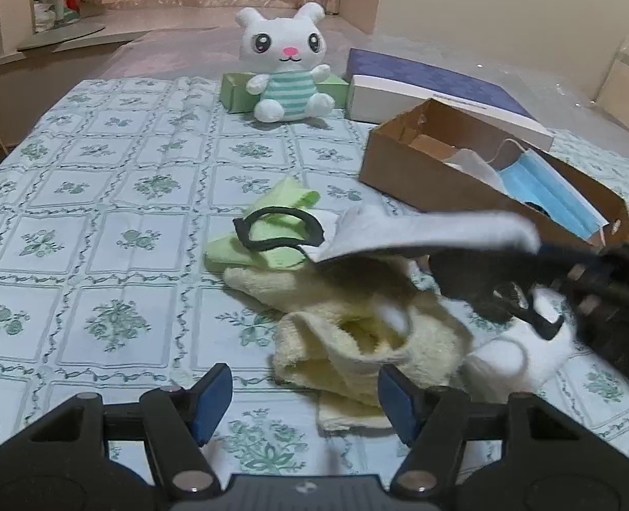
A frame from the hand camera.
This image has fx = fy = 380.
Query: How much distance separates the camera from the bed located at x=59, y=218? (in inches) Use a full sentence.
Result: The bed located at x=59, y=218 lies at roughly 12.3 inches from the camera.
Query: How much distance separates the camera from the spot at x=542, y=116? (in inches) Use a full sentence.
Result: The spot at x=542, y=116 lies at roughly 33.5 inches from the camera.
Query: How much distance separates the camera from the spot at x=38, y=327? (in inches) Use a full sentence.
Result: The spot at x=38, y=327 lies at roughly 8.9 inches from the camera.
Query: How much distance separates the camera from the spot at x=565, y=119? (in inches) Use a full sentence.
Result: The spot at x=565, y=119 lies at roughly 35.5 inches from the camera.
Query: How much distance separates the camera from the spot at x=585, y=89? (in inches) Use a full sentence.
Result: The spot at x=585, y=89 lies at roughly 55.2 inches from the camera.
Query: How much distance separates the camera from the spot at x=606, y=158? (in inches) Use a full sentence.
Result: The spot at x=606, y=158 lies at roughly 28.8 inches from the camera.
